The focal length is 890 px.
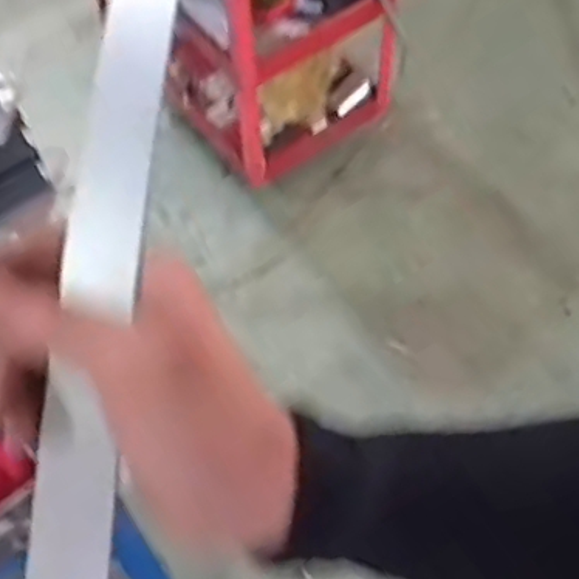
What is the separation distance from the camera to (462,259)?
1804mm

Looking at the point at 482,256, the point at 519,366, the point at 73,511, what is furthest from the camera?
the point at 482,256

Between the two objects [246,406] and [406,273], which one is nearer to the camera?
[246,406]

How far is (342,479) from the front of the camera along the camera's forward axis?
0.307m

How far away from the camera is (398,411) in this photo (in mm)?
1602

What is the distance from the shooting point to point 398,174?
183.1 centimetres

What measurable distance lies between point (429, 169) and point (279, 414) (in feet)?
5.103

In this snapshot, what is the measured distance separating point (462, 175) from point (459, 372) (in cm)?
43.8

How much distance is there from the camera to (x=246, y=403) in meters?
0.297

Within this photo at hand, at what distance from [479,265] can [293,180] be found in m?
0.415

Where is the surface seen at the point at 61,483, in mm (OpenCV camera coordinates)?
(-75, 64, 296)

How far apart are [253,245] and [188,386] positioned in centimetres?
149.1

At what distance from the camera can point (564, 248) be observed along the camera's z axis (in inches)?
69.82

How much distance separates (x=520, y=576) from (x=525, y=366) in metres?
1.271

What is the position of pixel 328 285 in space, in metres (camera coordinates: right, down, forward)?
(0.074, -0.009, 1.708)

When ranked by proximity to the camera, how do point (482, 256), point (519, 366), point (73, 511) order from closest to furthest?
point (73, 511)
point (519, 366)
point (482, 256)

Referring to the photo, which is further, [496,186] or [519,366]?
[496,186]

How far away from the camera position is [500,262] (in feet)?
5.854

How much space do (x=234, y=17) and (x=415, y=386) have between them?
0.726m

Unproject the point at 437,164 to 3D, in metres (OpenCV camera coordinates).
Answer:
(0.301, -0.256, 1.818)

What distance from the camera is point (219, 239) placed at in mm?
1801

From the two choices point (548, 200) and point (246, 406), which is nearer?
point (246, 406)

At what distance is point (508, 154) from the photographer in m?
1.860
